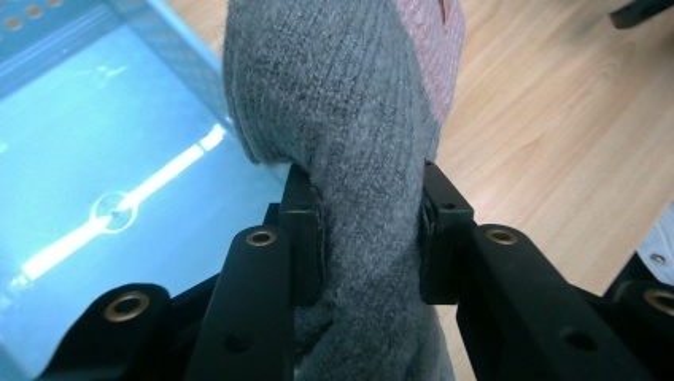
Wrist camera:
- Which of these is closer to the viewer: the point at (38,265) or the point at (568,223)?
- the point at (38,265)
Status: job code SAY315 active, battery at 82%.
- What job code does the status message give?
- The job code is SAY315.
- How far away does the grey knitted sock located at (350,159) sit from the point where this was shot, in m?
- 0.082 m
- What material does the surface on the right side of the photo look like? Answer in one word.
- Wood
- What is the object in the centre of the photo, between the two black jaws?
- It is a grey knitted sock with a pink part.
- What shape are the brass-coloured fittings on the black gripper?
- They are round rings.
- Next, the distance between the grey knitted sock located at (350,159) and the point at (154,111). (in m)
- 0.225 m
